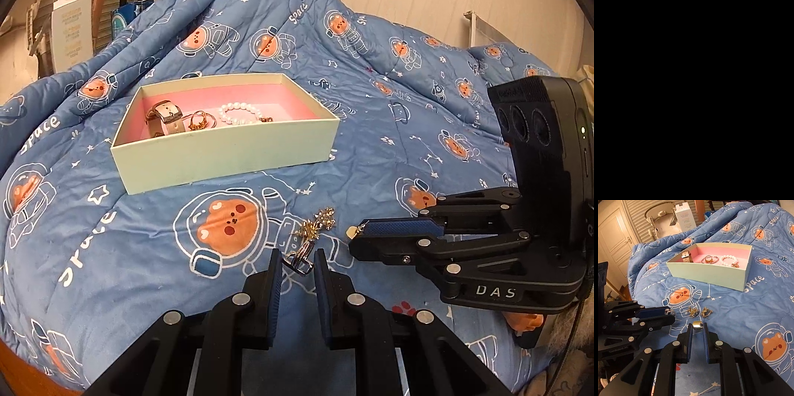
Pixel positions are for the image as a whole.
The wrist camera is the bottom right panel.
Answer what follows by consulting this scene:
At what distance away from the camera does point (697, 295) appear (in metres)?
0.175

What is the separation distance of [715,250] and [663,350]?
0.303m

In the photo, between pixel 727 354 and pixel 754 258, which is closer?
pixel 727 354

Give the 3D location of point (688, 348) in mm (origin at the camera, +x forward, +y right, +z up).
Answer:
(73, -7, -44)

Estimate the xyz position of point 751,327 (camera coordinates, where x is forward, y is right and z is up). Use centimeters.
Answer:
(11.1, 7.9, -4.2)

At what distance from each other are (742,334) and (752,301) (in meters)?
0.061

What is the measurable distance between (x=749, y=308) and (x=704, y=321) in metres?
0.076

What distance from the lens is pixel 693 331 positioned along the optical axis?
0.427ft

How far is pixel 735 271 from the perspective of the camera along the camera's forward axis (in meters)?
0.137

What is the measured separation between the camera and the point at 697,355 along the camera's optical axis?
10.2cm

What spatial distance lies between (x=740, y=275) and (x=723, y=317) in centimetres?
7.3

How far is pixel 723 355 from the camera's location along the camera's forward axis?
2.39 inches

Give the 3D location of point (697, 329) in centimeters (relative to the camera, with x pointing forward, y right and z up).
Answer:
(12.4, 0.2, -4.3)

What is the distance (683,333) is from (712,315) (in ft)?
0.203

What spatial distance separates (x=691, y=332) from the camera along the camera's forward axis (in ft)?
0.334

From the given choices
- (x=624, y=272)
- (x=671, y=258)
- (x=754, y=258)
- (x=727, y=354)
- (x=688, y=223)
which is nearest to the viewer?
(x=727, y=354)

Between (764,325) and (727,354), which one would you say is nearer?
(727,354)

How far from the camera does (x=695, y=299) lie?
0.562 feet

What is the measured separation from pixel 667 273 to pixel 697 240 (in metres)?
0.237

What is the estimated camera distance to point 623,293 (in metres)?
1.657

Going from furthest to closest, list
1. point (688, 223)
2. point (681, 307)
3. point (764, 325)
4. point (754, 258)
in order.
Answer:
point (688, 223) > point (754, 258) > point (681, 307) > point (764, 325)

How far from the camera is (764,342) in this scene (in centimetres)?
9.1

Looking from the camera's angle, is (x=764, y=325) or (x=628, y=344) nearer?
(x=628, y=344)
